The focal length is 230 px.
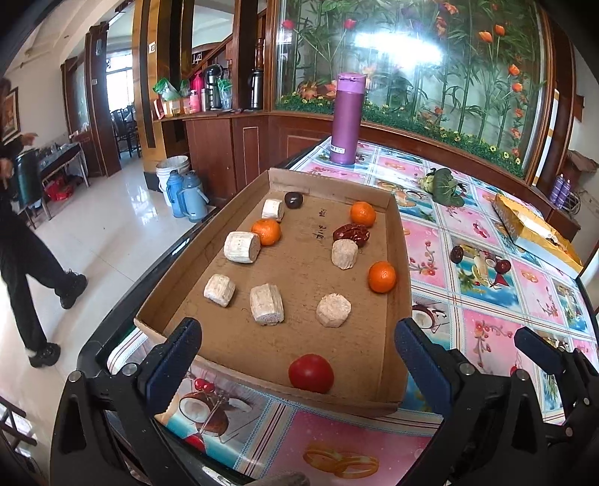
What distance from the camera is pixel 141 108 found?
1415mm

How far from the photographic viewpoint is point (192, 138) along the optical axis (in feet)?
4.57

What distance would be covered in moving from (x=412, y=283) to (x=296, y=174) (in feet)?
0.77

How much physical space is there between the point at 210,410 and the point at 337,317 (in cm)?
12.6

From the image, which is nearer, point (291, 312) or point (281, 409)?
point (281, 409)

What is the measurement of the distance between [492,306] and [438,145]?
1193 mm

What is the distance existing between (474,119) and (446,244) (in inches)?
51.66

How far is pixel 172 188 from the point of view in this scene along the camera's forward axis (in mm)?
1430

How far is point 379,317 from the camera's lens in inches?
7.91

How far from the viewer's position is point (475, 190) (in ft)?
1.55

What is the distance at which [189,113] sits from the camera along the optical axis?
133.1cm

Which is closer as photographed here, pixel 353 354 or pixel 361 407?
pixel 361 407

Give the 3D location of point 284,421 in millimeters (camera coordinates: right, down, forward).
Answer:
(-10, 120, 130)

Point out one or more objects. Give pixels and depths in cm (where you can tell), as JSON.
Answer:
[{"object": "dark plum", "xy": [294, 199], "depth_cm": 32.1}, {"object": "purple flask", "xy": [347, 120], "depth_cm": 43.7}, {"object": "brown cardboard tray", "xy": [392, 261]}, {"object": "red tomato", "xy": [311, 373], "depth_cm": 13.8}]

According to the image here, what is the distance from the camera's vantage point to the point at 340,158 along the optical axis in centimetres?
49.6

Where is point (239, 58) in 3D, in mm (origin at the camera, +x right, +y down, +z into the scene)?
(-391, -1266, 1076)

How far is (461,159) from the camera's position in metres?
1.01

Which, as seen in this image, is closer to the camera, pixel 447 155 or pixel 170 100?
pixel 447 155
